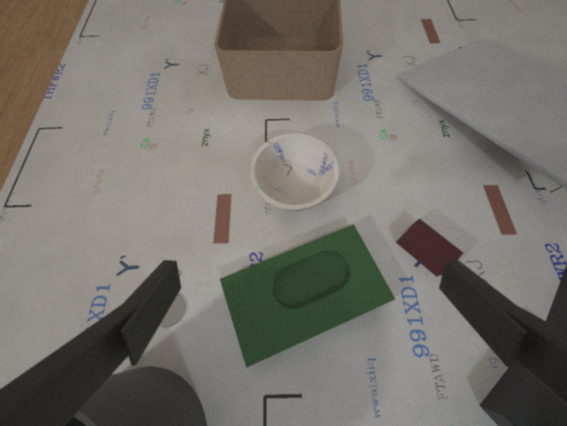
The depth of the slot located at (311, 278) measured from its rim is 0.5 cm.
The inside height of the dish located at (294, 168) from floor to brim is 2.5 cm.
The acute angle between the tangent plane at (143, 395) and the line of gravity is 0 deg.
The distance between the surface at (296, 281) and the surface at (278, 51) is 20.1 cm.
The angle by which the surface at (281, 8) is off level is 90 deg.
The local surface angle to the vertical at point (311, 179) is 90 deg.
